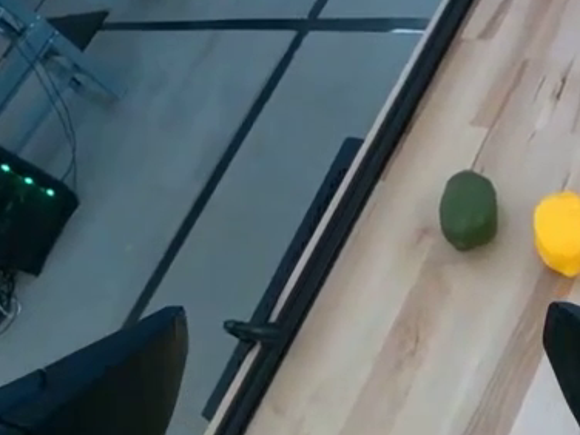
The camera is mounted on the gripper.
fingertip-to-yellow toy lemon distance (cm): 34.4
